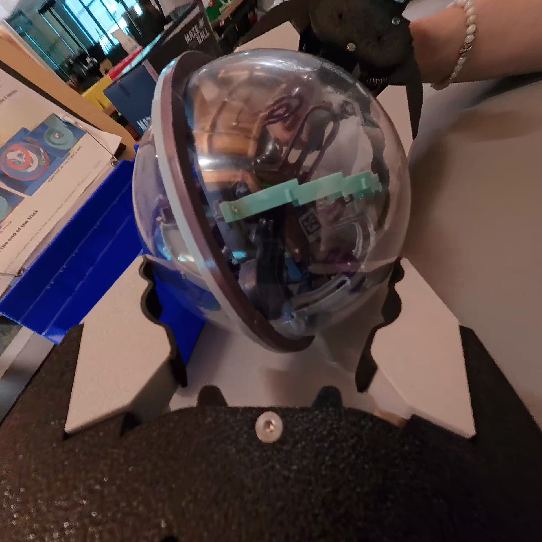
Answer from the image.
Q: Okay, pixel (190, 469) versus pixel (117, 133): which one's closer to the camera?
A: pixel (190, 469)
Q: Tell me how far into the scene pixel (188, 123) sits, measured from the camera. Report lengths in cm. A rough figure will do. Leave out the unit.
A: 9
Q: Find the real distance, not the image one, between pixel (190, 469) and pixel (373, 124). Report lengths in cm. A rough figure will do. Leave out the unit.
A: 13
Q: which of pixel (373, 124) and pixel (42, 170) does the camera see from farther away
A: pixel (42, 170)
